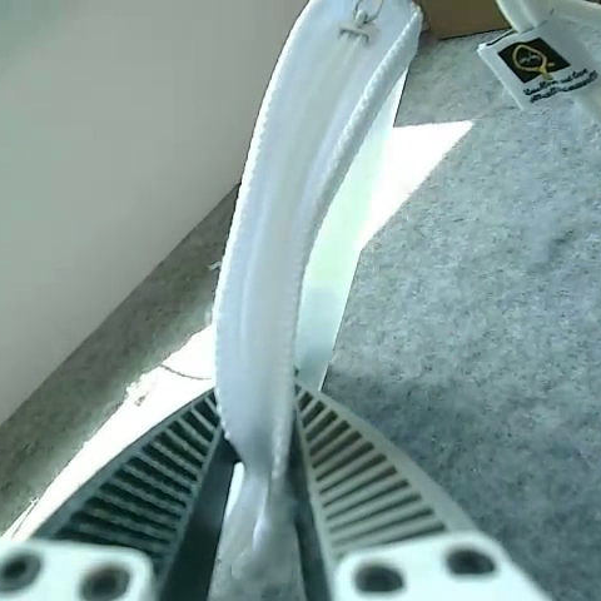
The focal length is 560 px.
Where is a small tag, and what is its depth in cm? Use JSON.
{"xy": [540, 63], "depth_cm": 17.5}
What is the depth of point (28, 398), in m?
0.460
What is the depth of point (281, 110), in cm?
10.9
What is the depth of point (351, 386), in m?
0.299
